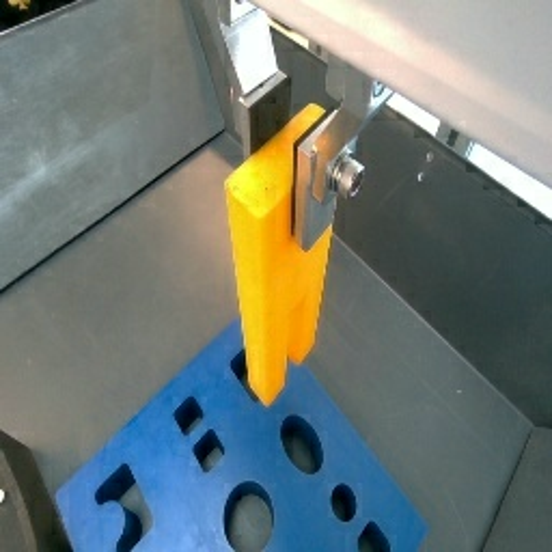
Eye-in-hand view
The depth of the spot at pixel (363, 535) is 31.0 cm.
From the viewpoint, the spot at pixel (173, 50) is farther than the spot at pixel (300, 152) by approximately 41.6 cm.
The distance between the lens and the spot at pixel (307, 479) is 29.7 cm.
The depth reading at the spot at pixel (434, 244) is 38.7 cm.
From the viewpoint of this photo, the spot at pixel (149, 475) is 29.7 cm away.
